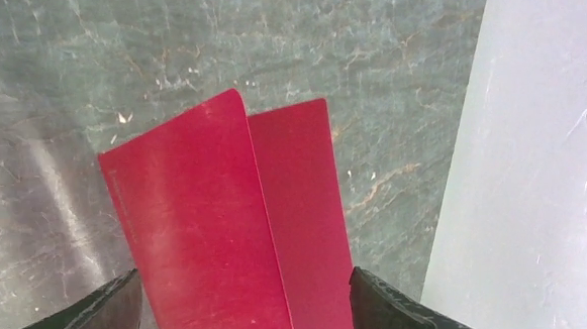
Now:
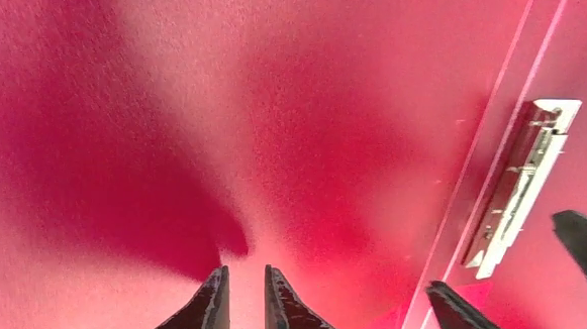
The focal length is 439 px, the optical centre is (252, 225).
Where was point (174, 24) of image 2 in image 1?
out of view
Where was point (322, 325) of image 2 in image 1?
on the gripper
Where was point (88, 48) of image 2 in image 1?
out of view
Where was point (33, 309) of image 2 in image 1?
out of view
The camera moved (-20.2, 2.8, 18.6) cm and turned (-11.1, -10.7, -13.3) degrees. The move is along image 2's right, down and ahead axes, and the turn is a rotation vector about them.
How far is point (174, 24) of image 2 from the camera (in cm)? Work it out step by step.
In image 1: out of view, so can't triangulate
Estimated depth ≈ 13.4 cm
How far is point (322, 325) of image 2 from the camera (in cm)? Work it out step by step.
In image 1: it moves with the camera, so can't triangulate
Estimated depth ≈ 9.5 cm
